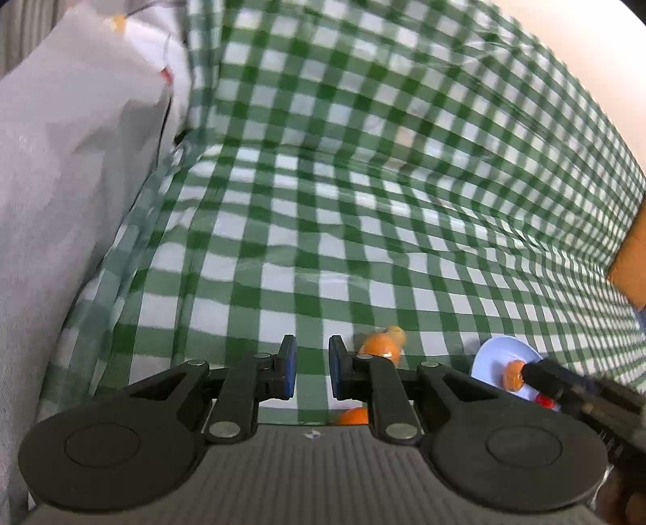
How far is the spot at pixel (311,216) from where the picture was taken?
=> It's about 392 millimeters away.
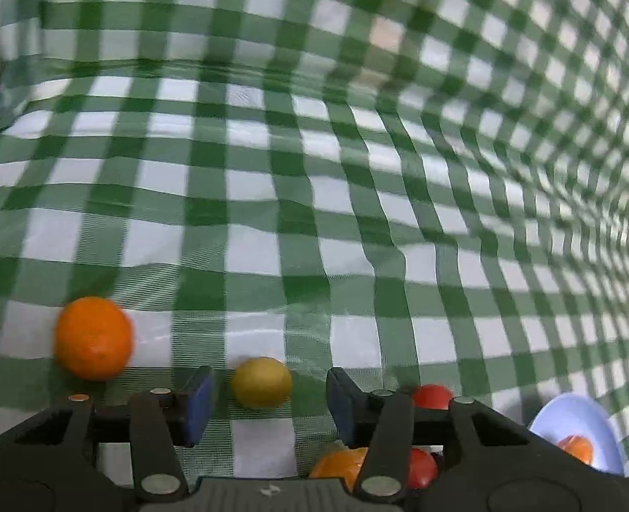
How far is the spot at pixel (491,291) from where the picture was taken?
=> It's about 293 millimeters away.
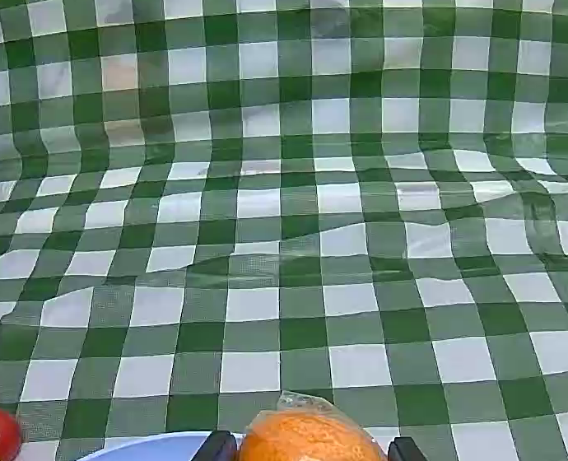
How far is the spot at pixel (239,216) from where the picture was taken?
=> It's about 472 millimeters away.
